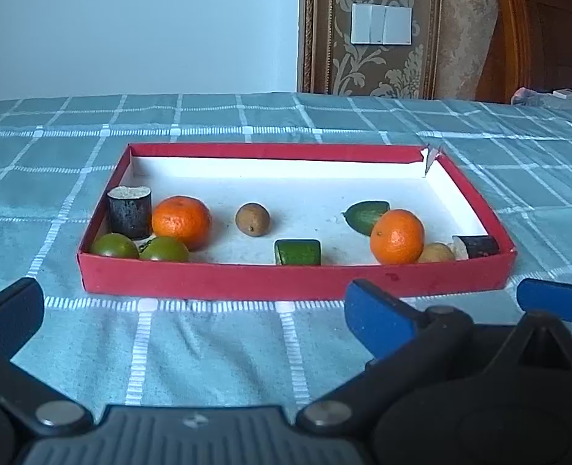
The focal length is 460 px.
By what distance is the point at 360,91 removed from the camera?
3.357 ft

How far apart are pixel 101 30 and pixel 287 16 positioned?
39.1 cm

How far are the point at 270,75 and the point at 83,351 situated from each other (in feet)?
2.738

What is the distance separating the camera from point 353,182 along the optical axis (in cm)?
46.1

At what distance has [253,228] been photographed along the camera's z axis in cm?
35.7

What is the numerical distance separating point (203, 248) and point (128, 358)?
119 millimetres

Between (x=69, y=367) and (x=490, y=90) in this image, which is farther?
(x=490, y=90)

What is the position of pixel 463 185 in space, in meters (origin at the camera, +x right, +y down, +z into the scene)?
(0.172, -0.040, 0.416)

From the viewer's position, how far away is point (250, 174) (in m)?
0.451

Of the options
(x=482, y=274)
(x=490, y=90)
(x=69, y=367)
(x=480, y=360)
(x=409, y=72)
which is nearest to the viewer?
(x=480, y=360)

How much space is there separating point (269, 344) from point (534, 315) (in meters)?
0.201

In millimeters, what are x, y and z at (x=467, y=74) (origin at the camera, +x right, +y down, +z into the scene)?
(554, -438, 1225)

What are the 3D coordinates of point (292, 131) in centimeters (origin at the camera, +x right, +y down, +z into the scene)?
(1.0, -12.8, 57.9)

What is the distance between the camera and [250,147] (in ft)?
1.462

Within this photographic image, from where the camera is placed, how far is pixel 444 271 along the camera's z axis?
30.9 centimetres

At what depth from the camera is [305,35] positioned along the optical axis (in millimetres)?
881

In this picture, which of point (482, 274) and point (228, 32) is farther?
point (228, 32)

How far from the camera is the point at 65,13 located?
73.7 cm

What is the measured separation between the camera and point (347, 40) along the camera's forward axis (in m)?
0.939

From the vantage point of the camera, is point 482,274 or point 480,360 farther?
point 482,274

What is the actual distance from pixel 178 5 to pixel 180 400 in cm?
81.8

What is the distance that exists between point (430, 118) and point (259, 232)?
445 mm

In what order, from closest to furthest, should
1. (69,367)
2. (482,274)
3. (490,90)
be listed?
1. (69,367)
2. (482,274)
3. (490,90)
